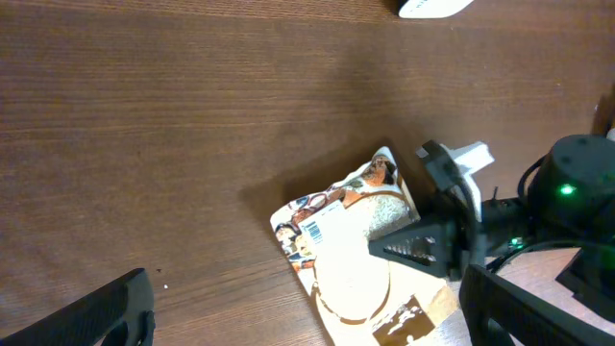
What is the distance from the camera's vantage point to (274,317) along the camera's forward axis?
0.323 metres

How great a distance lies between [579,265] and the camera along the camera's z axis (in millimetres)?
272

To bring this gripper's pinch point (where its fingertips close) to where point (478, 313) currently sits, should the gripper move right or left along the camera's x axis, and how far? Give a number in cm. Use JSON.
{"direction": "right", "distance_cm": 4.7}

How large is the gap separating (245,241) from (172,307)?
0.088 metres

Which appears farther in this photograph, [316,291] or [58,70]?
[316,291]

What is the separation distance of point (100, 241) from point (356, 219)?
0.237 metres

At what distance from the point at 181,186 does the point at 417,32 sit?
32.1 cm

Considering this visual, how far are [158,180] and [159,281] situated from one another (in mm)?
92

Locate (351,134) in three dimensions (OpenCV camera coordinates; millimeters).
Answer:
(47, -44, 347)

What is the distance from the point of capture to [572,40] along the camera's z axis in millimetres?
474

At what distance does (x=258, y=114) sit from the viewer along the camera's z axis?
311mm

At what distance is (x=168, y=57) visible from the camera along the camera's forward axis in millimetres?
281

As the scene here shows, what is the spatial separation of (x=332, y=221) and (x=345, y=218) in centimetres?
1.5

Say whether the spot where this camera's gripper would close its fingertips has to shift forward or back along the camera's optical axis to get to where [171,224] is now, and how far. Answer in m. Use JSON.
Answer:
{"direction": "forward", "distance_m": 0.190}

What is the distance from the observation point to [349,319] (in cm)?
33.5

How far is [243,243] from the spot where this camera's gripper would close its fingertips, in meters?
0.226

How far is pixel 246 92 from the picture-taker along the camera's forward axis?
0.306m

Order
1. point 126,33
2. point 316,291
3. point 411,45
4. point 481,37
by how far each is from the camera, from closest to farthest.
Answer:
point 126,33, point 316,291, point 411,45, point 481,37

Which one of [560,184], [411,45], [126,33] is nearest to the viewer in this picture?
[560,184]

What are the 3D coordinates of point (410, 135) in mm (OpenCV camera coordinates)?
(122, -45, 375)

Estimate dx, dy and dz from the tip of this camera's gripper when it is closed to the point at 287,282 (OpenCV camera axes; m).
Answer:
(-0.021, 0.080, 0.231)

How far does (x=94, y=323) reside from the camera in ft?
0.231

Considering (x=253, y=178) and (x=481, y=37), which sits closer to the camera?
(x=253, y=178)

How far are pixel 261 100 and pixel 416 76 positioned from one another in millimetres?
193

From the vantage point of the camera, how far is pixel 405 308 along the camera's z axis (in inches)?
13.92

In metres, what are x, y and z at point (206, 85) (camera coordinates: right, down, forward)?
(-0.097, -0.083, 0.293)
